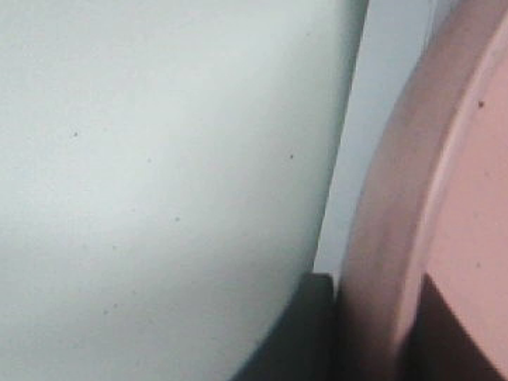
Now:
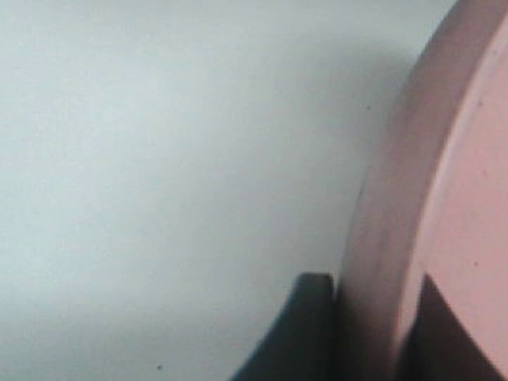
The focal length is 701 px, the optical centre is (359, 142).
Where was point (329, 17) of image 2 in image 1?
out of view
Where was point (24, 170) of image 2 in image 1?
out of view
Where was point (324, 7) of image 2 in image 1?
out of view
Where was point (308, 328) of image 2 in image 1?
on the gripper
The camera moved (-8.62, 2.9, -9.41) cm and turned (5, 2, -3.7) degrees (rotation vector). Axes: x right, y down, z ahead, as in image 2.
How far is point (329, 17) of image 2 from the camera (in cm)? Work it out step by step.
Same point in image 1: out of view, so can't triangulate
Depth ≈ 25.7 cm
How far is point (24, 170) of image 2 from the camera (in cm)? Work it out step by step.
Same point in image 1: out of view, so can't triangulate
Depth ≈ 18.7 cm
